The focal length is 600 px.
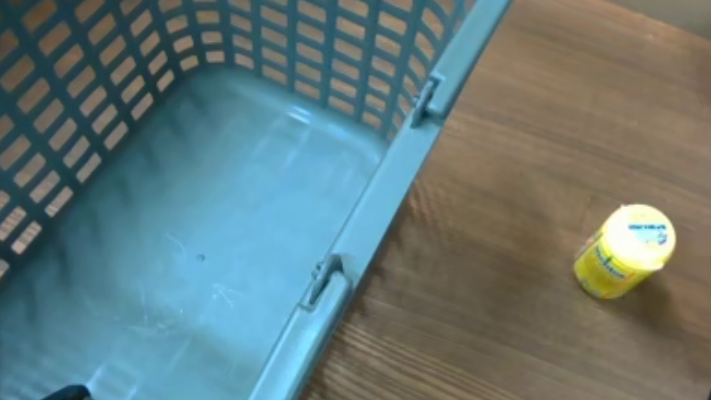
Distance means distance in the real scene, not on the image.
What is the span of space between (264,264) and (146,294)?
94mm

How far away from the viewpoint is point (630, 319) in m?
0.524

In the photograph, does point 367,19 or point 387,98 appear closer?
point 367,19

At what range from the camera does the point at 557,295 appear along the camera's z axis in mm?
532

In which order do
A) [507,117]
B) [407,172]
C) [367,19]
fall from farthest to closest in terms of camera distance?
[507,117] > [367,19] > [407,172]

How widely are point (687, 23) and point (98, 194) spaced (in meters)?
0.692

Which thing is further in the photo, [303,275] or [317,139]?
[317,139]

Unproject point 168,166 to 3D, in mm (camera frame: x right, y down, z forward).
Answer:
(-162, -29, 539)

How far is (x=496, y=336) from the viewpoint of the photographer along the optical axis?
20.15 inches

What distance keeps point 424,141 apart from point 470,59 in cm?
5.1

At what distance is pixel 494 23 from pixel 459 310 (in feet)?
0.944

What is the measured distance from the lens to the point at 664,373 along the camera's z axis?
0.502 m

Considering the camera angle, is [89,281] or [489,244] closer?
[89,281]

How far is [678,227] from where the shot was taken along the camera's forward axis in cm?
57.1

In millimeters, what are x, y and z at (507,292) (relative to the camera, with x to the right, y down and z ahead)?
(138, 83, 532)

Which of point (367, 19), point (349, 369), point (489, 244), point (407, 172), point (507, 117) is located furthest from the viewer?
point (507, 117)

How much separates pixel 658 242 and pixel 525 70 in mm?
273

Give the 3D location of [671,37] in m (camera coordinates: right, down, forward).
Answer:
(0.384, -0.197, 0.695)

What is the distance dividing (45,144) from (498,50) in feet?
1.517

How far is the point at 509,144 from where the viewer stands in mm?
609

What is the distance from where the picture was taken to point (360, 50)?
491mm

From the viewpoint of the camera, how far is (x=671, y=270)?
1.800 ft

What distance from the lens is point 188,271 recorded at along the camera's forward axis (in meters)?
0.497
